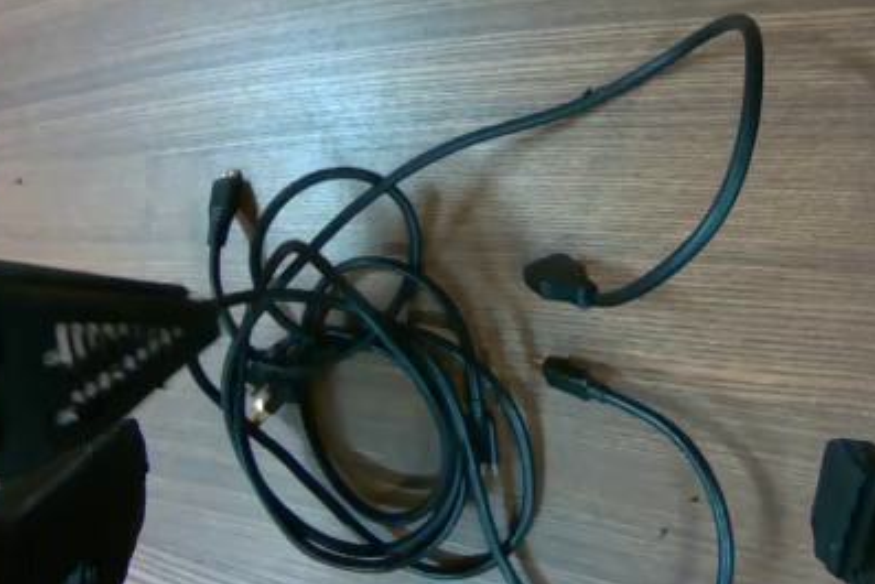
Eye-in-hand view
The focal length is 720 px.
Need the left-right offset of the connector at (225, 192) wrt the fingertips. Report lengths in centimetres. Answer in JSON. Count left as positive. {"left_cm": 14}
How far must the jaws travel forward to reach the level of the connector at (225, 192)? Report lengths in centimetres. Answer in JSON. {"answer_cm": 28}
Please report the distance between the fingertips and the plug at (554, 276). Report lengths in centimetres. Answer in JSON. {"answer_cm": 21}
